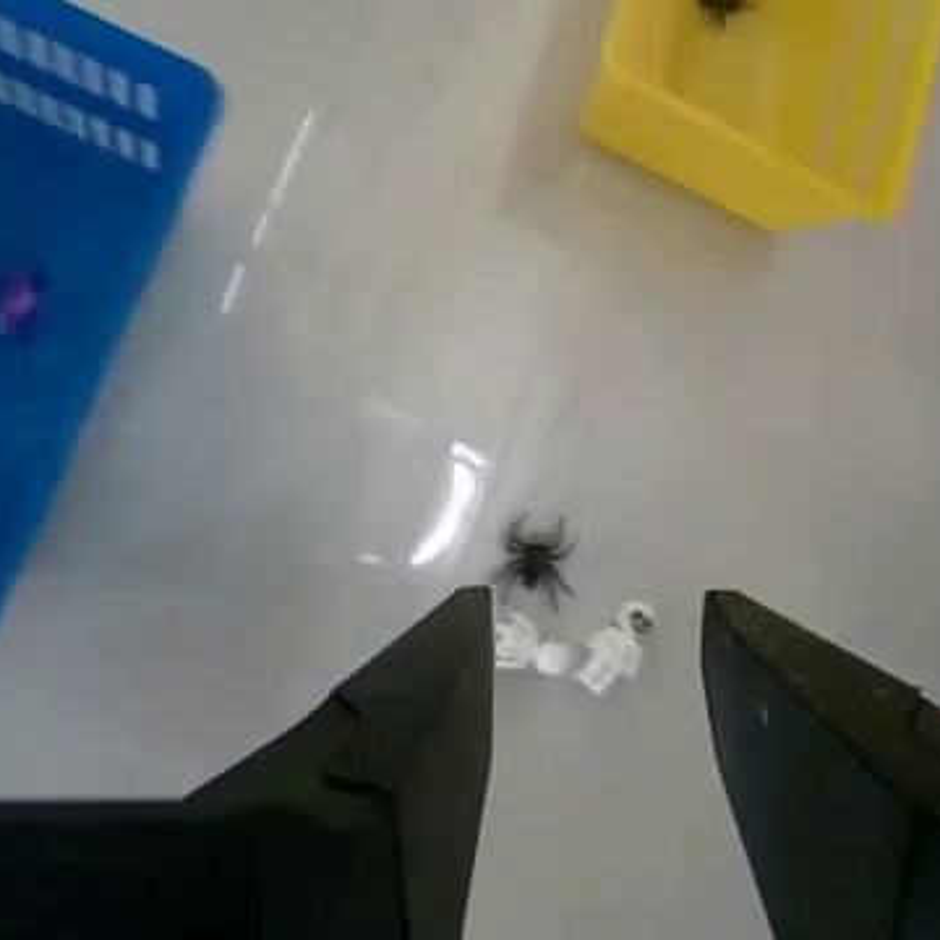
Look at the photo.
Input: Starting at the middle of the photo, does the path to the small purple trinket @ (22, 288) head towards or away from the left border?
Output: towards
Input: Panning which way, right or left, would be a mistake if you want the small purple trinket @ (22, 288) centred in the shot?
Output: right
